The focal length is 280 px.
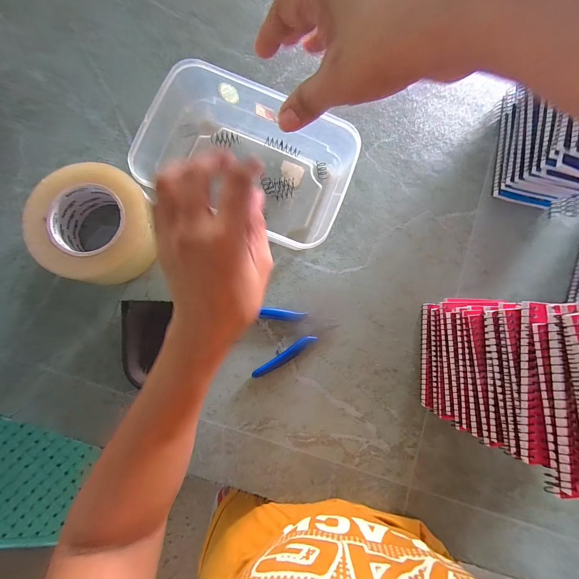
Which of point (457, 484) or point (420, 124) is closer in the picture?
point (457, 484)

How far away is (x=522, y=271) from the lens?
1.317ft

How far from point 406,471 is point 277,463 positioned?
0.163 metres

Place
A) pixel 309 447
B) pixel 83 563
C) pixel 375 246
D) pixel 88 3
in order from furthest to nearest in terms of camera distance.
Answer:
1. pixel 88 3
2. pixel 375 246
3. pixel 309 447
4. pixel 83 563

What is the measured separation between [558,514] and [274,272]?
1.581 feet

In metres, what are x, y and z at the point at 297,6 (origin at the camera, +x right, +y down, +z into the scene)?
(0.004, -0.152, 0.152)

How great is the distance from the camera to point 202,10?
42.4 centimetres

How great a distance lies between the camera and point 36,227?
1.086 ft

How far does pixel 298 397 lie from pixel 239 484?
123mm

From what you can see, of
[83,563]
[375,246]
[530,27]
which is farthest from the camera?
[375,246]

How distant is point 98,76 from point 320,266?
420mm

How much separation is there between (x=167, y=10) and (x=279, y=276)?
1.435 feet

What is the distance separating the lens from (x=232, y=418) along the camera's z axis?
0.353m

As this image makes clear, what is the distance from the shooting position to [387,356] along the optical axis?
0.370 meters

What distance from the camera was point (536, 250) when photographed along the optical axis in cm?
40.2

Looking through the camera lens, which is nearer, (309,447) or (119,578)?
(119,578)

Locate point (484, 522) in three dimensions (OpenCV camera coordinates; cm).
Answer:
(24.6, 29.4, 35.8)

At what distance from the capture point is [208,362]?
0.638 feet

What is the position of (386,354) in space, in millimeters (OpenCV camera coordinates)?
(127, 85, 370)

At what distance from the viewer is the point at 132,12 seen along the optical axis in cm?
42.5

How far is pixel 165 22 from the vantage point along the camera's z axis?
16.56 inches

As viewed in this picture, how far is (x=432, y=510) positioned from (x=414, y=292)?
0.273 metres

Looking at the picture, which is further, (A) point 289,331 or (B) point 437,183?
(B) point 437,183
